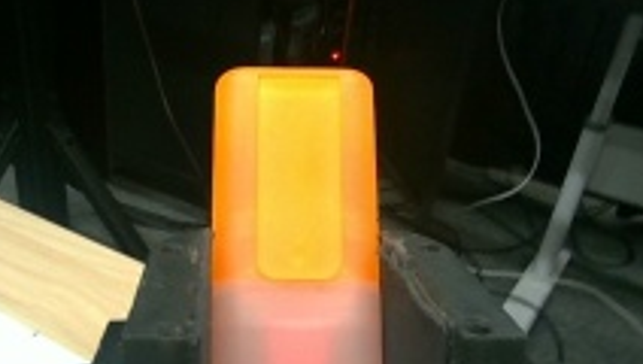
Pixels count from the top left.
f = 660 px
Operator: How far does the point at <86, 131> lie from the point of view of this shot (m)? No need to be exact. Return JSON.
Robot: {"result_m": 1.5}
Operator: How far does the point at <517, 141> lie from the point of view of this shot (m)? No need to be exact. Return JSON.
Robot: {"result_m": 1.8}
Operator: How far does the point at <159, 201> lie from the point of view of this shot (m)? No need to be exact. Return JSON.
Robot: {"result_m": 1.6}
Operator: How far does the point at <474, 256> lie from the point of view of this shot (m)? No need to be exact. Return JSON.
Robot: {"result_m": 1.6}
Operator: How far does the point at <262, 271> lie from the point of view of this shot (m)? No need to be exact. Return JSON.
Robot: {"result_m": 0.1}
